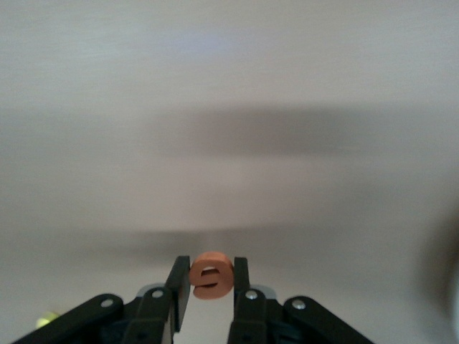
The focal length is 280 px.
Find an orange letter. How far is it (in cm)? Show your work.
Location: (211, 271)
Edges: (211, 251), (211, 299)
Size in the image = 299 - 251 = 48 px
Real size ~ 2.6 cm
Depth = focal length * real size / size in the image = 280 * 2.6 / 48 = 15.2 cm
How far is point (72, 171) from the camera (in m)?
0.183
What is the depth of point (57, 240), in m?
0.197
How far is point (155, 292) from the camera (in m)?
0.118
